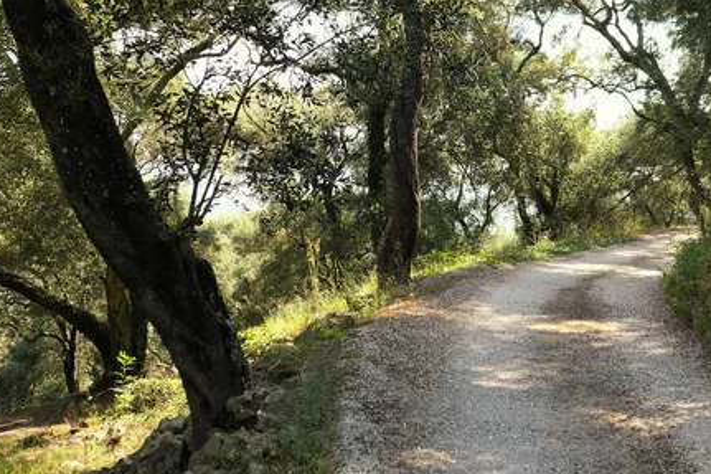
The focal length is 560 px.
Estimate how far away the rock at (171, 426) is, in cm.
695.7
